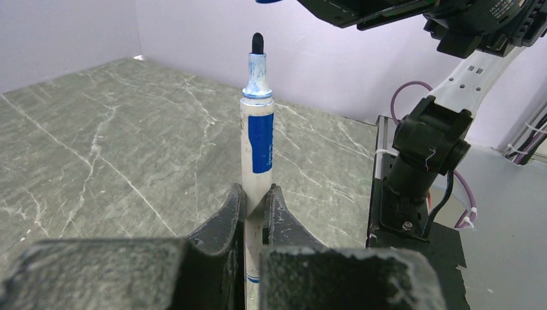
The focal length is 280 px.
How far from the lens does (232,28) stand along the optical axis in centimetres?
70.3

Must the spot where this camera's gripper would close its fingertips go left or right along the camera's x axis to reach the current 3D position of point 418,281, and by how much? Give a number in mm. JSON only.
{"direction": "right", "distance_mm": 23}

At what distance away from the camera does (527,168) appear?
0.579m

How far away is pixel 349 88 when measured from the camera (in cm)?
68.2

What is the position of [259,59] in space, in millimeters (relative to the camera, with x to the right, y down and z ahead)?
(-5, -38, 109)

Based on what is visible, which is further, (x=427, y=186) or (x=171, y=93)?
(x=171, y=93)

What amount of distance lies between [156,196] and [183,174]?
2.20 inches

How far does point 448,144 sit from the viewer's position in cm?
34.3

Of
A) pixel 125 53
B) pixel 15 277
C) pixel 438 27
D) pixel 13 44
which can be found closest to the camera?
pixel 15 277

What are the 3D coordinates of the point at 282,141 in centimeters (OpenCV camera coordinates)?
(1.9, -3.0, 53.5)

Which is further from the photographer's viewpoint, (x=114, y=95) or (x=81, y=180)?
(x=114, y=95)

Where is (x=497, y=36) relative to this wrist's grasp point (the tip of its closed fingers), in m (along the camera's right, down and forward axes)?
(0.194, -0.118, 0.082)

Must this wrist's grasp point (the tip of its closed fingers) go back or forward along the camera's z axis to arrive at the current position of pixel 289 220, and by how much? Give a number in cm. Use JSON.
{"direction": "back", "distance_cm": 5.6}

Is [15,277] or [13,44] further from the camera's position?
[13,44]

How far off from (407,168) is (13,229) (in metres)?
0.497

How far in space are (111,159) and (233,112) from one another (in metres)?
0.261

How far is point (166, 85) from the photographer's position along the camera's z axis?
666 mm

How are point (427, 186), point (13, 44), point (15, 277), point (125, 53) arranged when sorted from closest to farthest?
point (15, 277) < point (427, 186) < point (13, 44) < point (125, 53)

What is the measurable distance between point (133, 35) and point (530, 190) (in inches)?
39.58

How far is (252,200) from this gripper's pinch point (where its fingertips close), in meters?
0.036

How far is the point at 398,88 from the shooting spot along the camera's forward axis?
64.7 centimetres

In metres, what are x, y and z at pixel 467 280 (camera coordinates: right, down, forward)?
(0.235, 0.149, 0.331)

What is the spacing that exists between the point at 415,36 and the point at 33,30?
78.1 centimetres

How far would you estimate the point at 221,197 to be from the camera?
392 millimetres

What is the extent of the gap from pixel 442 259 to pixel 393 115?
357 mm

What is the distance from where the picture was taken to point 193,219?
35.3cm

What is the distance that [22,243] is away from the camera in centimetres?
29.4
